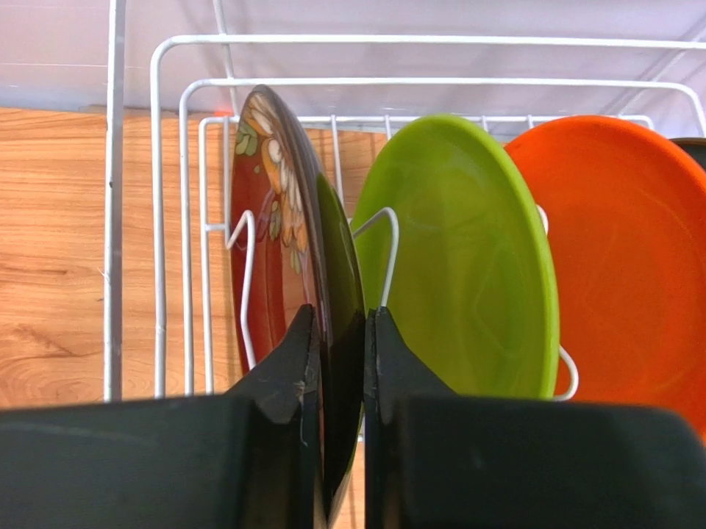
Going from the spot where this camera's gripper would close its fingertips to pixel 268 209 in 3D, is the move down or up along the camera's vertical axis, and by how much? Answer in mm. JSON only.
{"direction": "up", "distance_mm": 35}

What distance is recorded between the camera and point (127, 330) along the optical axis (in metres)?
0.246

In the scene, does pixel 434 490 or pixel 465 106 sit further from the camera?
pixel 465 106

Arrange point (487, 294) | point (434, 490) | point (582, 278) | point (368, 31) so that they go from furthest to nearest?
point (368, 31)
point (582, 278)
point (487, 294)
point (434, 490)

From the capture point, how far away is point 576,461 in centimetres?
3.1

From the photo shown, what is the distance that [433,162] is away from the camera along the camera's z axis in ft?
0.560

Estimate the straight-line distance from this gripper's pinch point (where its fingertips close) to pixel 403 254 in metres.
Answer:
0.053

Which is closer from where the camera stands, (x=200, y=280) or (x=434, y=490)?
(x=434, y=490)

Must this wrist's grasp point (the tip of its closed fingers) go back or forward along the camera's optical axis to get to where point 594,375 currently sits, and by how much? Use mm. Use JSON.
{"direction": "forward", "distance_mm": 27}

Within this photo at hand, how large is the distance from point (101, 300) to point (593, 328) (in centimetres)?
23.5

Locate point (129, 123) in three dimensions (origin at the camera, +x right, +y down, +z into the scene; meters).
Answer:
(-0.130, -0.082, 0.272)

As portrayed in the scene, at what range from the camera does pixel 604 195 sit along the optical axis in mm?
177

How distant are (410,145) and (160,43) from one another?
144mm

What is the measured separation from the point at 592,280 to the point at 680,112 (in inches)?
7.26

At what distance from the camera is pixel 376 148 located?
0.949 ft

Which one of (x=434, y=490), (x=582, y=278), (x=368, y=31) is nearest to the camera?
(x=434, y=490)

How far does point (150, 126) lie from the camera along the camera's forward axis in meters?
0.274

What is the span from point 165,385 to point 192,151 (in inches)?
5.19

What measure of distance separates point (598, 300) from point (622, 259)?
0.018 meters

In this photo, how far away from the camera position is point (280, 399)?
79mm

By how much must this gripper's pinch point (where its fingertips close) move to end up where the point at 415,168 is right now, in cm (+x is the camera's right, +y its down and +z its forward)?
(2.7, -5.3, 3.1)

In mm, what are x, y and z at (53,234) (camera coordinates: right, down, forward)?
(-162, -16, 252)

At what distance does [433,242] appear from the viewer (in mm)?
176

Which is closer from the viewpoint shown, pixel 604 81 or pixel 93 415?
pixel 93 415

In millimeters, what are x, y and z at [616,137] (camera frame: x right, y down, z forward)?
(93, -45, 168)

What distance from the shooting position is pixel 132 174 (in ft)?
0.870
